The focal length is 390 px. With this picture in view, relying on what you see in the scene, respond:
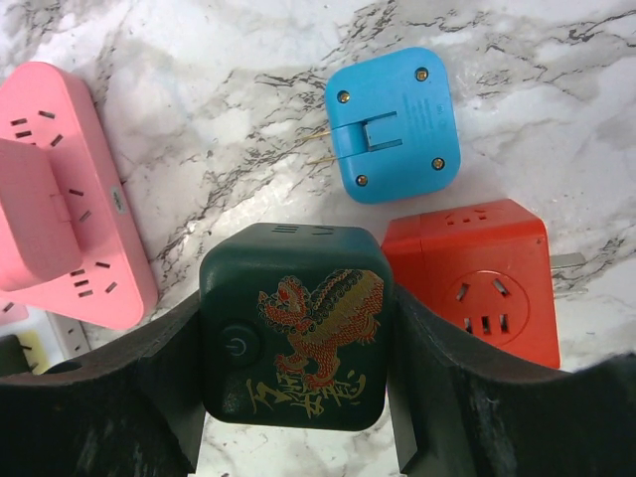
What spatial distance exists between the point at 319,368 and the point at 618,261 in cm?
16.1

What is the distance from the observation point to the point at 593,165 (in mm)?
176

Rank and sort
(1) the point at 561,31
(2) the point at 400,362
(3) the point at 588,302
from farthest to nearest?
1. (3) the point at 588,302
2. (1) the point at 561,31
3. (2) the point at 400,362

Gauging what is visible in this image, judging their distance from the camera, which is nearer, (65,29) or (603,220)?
(603,220)

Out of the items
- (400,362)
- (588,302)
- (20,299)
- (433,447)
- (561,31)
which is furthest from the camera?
(20,299)

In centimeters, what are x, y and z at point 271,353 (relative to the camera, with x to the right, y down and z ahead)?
(-1.4, 3.2, 11.0)

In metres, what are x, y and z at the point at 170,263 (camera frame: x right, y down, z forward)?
(-0.095, 0.014, 0.244)

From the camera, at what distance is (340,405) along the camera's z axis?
0.370ft

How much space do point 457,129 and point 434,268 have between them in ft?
0.255

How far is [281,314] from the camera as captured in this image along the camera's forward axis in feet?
0.355

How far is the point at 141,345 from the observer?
0.087 metres

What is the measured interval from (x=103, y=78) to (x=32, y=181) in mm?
78

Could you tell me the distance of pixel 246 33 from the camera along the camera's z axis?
0.199 metres

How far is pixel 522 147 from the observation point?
0.181m

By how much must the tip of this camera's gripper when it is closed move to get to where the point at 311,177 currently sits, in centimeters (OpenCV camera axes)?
(0.1, -5.4, 6.0)

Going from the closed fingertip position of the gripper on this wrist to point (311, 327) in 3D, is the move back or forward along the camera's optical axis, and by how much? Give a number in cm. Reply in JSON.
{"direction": "back", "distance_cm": 4.1}

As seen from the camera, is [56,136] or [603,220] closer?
[603,220]

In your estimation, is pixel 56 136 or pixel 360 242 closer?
pixel 360 242

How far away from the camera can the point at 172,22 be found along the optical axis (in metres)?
0.206

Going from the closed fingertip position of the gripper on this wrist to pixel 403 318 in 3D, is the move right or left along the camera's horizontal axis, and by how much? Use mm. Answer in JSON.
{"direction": "right", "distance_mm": 28}

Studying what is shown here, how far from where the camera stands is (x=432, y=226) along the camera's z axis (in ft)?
0.548

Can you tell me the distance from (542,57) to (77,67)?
24.9cm

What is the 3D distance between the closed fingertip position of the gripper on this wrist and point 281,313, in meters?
0.041

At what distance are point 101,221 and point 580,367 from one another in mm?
268

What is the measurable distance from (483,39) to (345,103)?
68mm

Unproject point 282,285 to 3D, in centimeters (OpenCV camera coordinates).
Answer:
(-1.0, 1.2, 10.7)

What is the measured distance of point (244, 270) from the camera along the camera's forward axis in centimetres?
10.7
